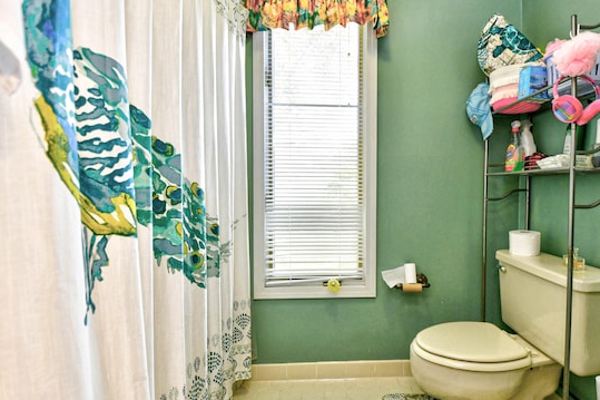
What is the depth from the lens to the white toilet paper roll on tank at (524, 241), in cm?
150.2
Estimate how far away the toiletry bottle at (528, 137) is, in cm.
164.0
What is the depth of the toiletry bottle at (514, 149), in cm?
166.8
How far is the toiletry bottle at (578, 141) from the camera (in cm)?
135.1
